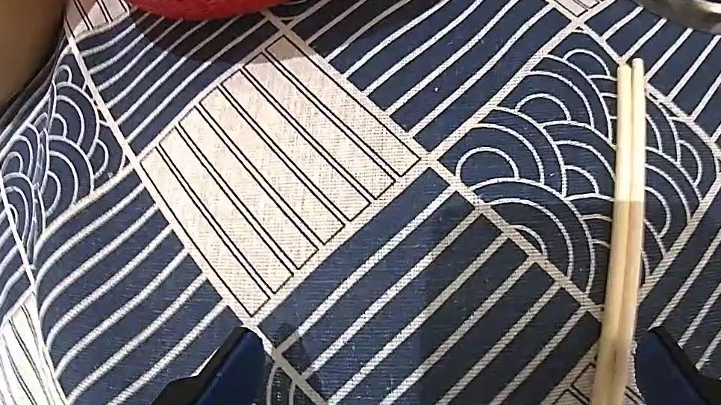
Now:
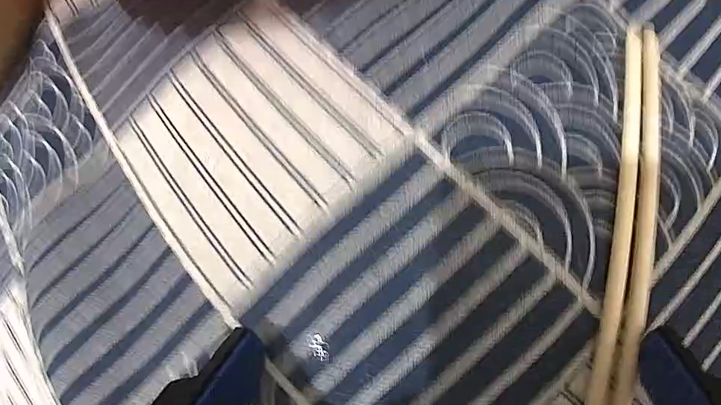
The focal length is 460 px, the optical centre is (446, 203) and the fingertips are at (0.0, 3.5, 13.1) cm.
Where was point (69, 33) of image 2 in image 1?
[84, 47]
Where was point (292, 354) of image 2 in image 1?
[311, 359]
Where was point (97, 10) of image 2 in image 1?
[114, 29]
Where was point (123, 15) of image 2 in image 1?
[142, 36]
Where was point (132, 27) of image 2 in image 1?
[150, 47]
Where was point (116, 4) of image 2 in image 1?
[134, 25]
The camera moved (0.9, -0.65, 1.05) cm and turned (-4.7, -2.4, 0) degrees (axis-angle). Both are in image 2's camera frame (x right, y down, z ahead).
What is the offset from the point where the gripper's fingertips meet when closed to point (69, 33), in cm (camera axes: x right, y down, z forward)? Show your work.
Match in image 1: (84, 47)
Lens distortion: too large to triangulate
Depth by eye ≈ 13.6 cm
Right of the camera ≈ -16.1 cm
Down from the camera ≈ -7.3 cm
From the fingertips = (right, down, depth) − fingertips = (-16.1, -7.3, 13.6) − (0.0, 3.5, 13.1) = (-16.1, -10.8, 0.5) cm
Between the fingers? no
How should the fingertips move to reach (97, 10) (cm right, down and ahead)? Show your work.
Match in image 1: (114, 29)
Lens distortion: too large to triangulate
Depth by eye ≈ 13.9 cm
Right of the camera ≈ -14.7 cm
Down from the camera ≈ -8.1 cm
From the fingertips = (right, down, depth) − fingertips = (-14.7, -8.1, 13.9) − (0.0, 3.5, 13.1) = (-14.7, -11.6, 0.8) cm
Between the fingers? no
